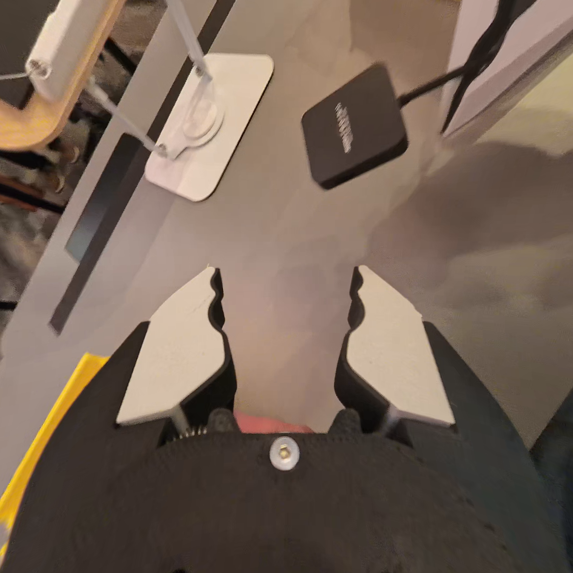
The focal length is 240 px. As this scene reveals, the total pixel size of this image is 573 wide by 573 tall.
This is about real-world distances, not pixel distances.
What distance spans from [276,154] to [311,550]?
34.4cm

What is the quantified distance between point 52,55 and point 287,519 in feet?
1.072

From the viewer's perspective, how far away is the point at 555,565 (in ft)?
0.128

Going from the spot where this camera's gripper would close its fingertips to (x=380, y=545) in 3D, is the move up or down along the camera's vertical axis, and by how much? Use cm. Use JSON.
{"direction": "down", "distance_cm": 5.2}

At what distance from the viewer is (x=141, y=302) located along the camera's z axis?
1.190ft

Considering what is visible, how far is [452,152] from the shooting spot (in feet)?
0.747

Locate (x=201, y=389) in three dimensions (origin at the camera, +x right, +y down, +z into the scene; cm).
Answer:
(-2.3, 2.8, 6.5)

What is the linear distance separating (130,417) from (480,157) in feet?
1.004

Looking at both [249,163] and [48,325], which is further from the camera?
[48,325]

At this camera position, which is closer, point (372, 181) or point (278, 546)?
point (278, 546)

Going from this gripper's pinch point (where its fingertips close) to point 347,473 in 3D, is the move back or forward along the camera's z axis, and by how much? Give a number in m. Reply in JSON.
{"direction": "back", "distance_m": 0.097}

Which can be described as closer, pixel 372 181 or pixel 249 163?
pixel 372 181

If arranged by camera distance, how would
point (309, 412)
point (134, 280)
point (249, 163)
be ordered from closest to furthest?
point (309, 412) < point (249, 163) < point (134, 280)

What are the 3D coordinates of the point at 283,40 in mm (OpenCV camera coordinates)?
(-4, -344, 336)

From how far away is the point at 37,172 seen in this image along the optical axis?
2.161 m

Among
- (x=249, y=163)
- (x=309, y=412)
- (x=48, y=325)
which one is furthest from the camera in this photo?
(x=48, y=325)

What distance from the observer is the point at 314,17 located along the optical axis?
322mm

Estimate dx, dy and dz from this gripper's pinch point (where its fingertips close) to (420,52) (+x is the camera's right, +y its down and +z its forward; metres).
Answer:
(0.142, -0.238, 0.114)

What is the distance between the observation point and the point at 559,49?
0.115 metres

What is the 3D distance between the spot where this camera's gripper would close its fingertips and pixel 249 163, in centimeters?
24.5

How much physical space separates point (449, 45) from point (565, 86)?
4.41 inches

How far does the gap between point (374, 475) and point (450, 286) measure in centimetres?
21.2

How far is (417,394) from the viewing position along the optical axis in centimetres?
6.3

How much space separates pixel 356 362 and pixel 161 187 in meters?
0.428

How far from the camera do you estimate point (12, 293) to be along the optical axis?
1.973m

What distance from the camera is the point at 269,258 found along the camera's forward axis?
28.8 centimetres

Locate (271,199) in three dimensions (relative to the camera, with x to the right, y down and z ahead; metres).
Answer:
(-0.018, -0.109, 0.301)
